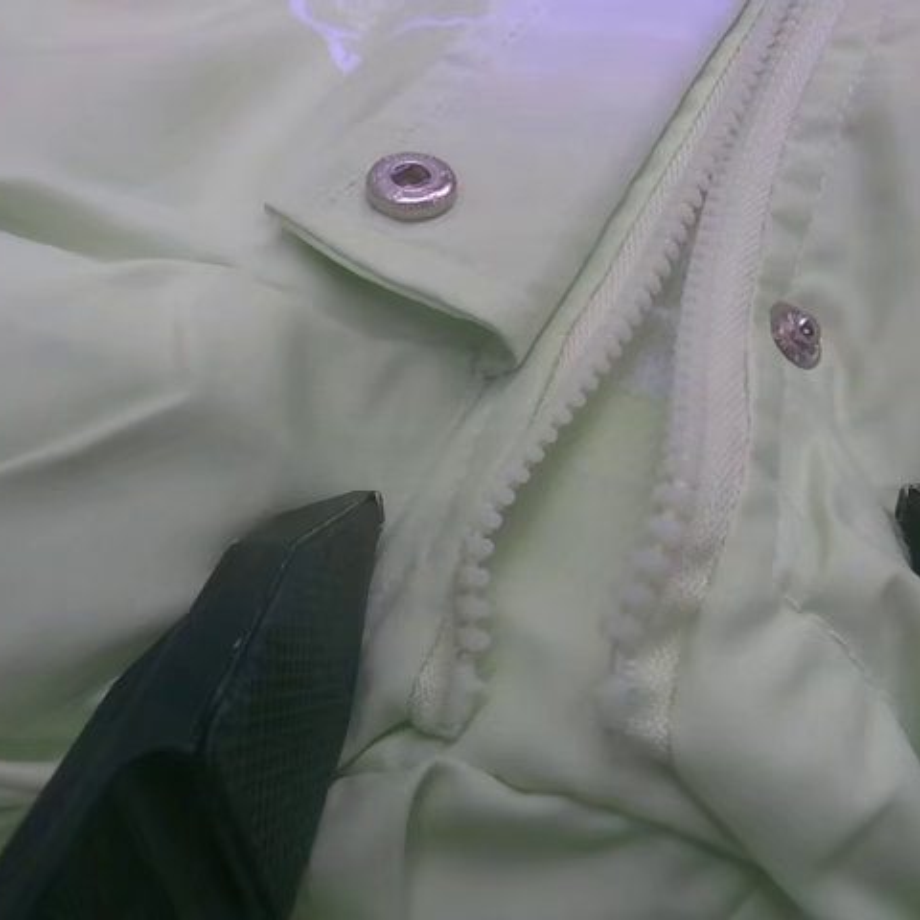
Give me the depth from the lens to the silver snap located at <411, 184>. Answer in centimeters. approximately 10.2 centimeters
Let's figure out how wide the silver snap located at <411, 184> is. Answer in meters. approximately 0.012 meters
